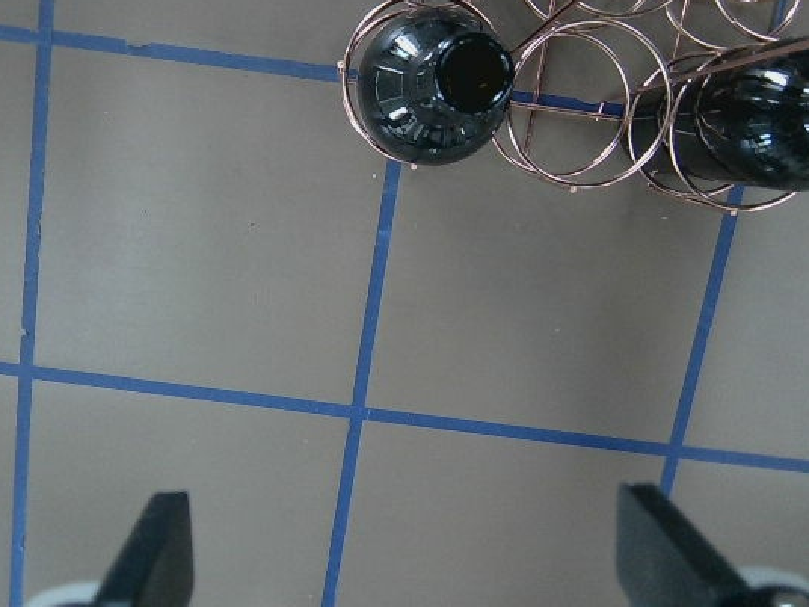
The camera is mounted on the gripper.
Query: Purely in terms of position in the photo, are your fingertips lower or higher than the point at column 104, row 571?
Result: higher
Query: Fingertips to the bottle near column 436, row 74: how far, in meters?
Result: 0.131
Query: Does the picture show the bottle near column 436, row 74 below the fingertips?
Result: no
